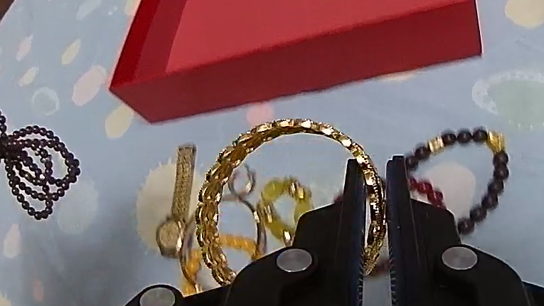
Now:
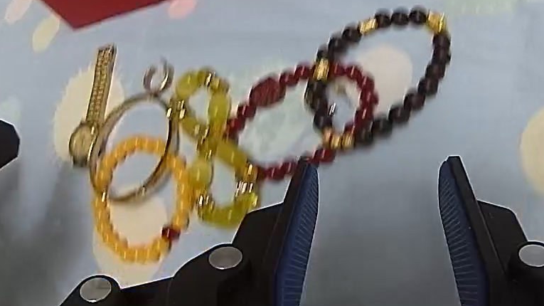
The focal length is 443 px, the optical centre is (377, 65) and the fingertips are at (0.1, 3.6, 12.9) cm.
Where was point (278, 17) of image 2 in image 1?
[353, 132]
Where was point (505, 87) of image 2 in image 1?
out of view
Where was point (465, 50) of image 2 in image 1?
[520, 165]
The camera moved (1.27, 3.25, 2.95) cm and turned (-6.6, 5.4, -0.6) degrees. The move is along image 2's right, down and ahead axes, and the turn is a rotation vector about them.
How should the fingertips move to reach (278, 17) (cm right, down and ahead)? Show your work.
Same point in image 1: (353, 132)
Lens distortion: small
With the camera's turn undone = (353, 132) rotated by (6.6, -5.4, 0.6) degrees = (311, 80)
Parallax in y = 80 - 17 = 63 px
Pixels from centre = 80 - 65 = 15 px
Depth = (focal length × move down - pixels from centre × move ahead) / parallax = (443 × 3.25 - 15 × 2.95) / 63 = (1439.75 - 44.25) / 63 = 1395.5 / 63 = 22.2 cm
Right of the camera ≈ -5.1 cm
Down from the camera ≈ -2.5 cm
Offset = (right, down, depth) - fingertips = (-5.1, -2.5, 22.2) - (0.1, 3.6, 12.9) = (-5.2, -6.1, 9.3) cm
Between the fingers? no
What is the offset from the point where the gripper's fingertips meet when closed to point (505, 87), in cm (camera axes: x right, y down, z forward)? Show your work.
Same point in image 1: out of view, so can't triangulate
Estimated depth ≈ 17.5 cm
Right of the camera = (x - centre x) × depth / focal length = (505 - 377) × 17.5 / 443 = 5.1 cm
Down from the camera = (y - centre y) × depth / focal length = (87 - 65) × 17.5 / 443 = 0.9 cm
Offset = (right, down, depth) - fingertips = (5.1, 0.9, 17.5) - (0.1, 3.6, 12.9) = (5.0, -2.7, 4.6) cm
Between the fingers? no
